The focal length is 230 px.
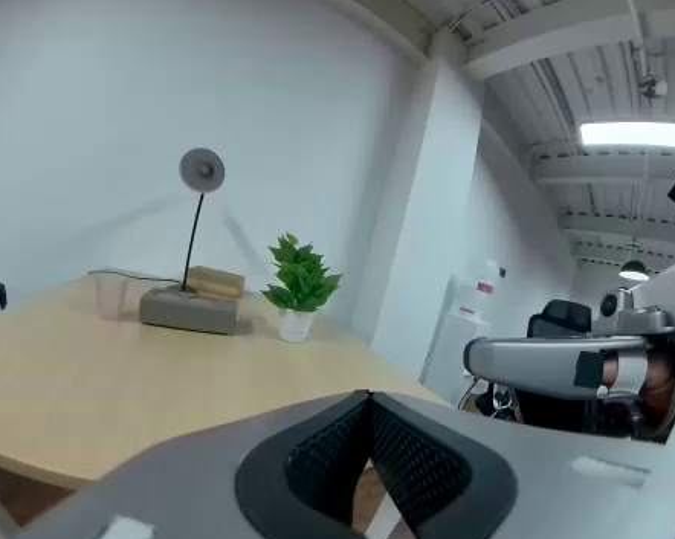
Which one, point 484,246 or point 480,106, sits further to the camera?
point 484,246

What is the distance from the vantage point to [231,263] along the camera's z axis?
41.22 inches

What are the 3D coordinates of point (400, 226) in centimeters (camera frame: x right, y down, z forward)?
(33.6, -23.3, 119.6)

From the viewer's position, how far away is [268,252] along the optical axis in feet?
3.669

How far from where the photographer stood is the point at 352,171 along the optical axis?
49.58 inches

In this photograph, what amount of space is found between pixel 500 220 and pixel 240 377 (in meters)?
2.632

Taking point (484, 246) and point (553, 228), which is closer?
point (484, 246)

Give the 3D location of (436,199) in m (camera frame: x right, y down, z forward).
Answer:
(0.576, -0.426, 1.268)

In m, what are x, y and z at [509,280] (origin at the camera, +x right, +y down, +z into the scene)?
(2.063, 0.104, 2.333)

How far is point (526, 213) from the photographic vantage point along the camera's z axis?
234.2 cm

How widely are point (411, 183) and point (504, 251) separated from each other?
178.7 cm

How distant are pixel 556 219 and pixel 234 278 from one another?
4788mm

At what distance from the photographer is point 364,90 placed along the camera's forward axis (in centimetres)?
120.2

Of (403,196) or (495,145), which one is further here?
(495,145)

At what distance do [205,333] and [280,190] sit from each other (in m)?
0.797

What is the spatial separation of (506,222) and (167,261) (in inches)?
114.32

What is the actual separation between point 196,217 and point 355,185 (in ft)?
2.755

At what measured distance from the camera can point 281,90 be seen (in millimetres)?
1011

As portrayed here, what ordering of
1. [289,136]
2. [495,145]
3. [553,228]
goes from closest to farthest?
[289,136] < [495,145] < [553,228]

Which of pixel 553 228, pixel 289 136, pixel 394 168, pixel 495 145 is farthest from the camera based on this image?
pixel 553 228

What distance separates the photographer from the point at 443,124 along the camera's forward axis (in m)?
1.237

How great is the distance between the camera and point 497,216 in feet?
6.661

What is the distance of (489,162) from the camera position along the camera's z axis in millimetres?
1874
